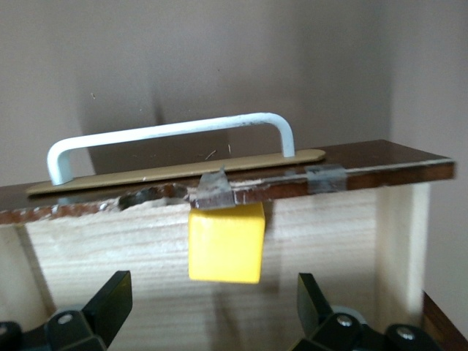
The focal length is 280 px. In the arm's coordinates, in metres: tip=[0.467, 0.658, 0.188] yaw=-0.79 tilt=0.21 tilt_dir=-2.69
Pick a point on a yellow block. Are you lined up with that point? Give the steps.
Yellow block: pixel (227, 235)
Where the gripper would land: (222, 252)
Offset right in the picture ≈ 0.004 m
Offset up in the picture ≈ 0.013 m
Picture right, in the arm's axes = (cos(yaw), sin(yaw)) = (cos(-0.79), sin(-0.79)) = (0.704, -0.710)
Picture up, in the arm's axes = (-sin(yaw), cos(yaw)) = (0.710, 0.704)
Move = offset right × picture right + offset up × picture up = 0.004 × (0.704, -0.710) + 0.013 × (0.710, 0.704) = (0.012, 0.006) m
Goal = tip + move = (0.467, 0.658) + (0.012, 0.006) = (0.479, 0.664) m
Length of the move = √(0.012² + 0.006²) = 0.013 m
Lined up (within 0.02 m)? 0.013 < 0.02, so yes
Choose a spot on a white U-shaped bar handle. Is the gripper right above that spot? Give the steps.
White U-shaped bar handle: pixel (59, 166)
Where the gripper would land: (222, 252)
Offset right in the picture ≈ -0.114 m
Offset up in the picture ≈ 0.055 m
Picture right, in the arm's axes = (cos(yaw), sin(yaw)) = (cos(-0.79), sin(-0.79)) = (0.704, -0.710)
Picture up, in the arm's axes = (-sin(yaw), cos(yaw)) = (0.710, 0.704)
Move = offset right × picture right + offset up × picture up = -0.114 × (0.704, -0.710) + 0.055 × (0.710, 0.704) = (-0.041, 0.120) m
Goal = tip + move = (0.467, 0.658) + (-0.041, 0.120) = (0.426, 0.778) m
Length of the move = √((-0.041)² + 0.120²) = 0.127 m
Lined up (within 0.02 m)? 0.127 ≥ 0.02, so no
